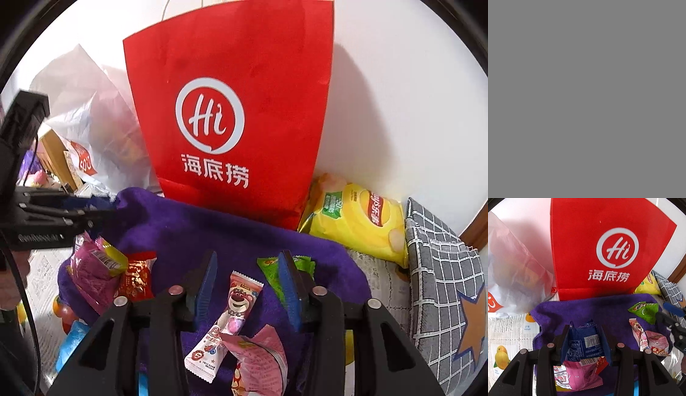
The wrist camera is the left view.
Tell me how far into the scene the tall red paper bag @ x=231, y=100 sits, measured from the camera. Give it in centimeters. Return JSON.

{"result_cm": 14.9}

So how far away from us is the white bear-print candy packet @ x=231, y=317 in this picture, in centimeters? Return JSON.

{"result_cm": 15.9}

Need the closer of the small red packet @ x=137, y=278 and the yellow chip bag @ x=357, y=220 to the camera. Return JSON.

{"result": "small red packet"}

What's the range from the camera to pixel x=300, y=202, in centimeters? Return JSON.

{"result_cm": 19.9}

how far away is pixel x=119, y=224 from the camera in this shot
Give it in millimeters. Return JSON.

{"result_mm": 243}

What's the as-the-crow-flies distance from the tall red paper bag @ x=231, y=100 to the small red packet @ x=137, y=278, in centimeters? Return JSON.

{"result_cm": 21.3}

